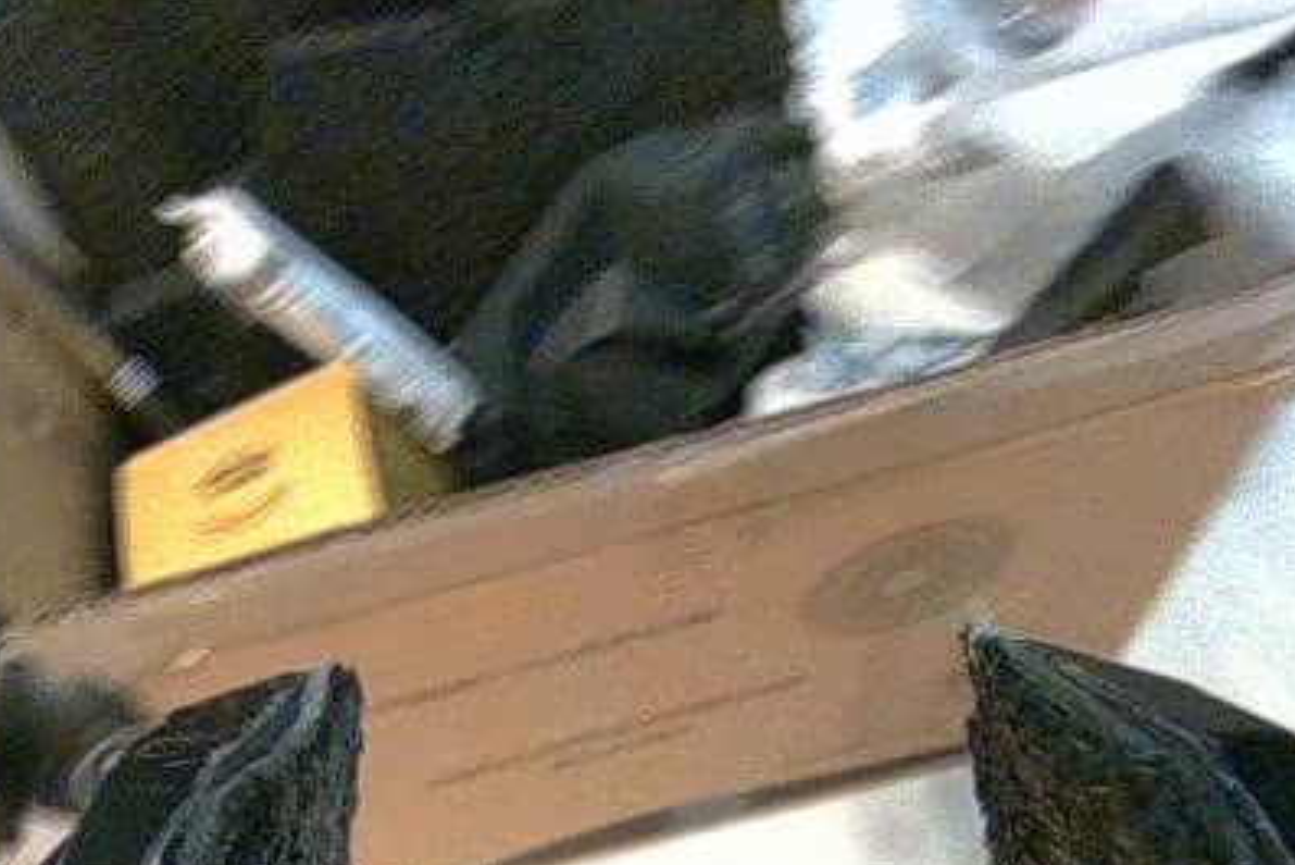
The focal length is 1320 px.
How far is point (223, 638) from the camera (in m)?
0.43
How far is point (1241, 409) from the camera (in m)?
0.45
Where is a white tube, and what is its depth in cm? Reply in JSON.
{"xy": [314, 308], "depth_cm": 43.6}
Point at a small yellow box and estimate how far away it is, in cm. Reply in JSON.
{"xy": [246, 474], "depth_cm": 47.2}
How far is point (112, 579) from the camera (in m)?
0.49
